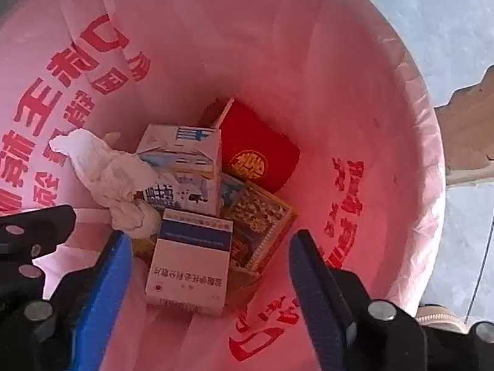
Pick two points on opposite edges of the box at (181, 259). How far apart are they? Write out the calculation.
Physical size: about 6.0 cm
Edges: (153, 255), (228, 268)
Size in the image = sqrt((228 - 153)^2 + (268 - 255)^2) = 76 px
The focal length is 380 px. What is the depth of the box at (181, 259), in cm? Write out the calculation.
Distance = focal length * physical size / size in the image = 380 * 6.0 / 76 = 30.0 cm
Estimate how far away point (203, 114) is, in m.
0.36
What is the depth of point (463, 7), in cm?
40.5
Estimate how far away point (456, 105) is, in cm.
25.2
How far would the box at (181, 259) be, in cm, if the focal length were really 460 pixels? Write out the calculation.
Distance = focal length * physical size / size in the image = 460 * 6.0 / 76 = 36.3 cm
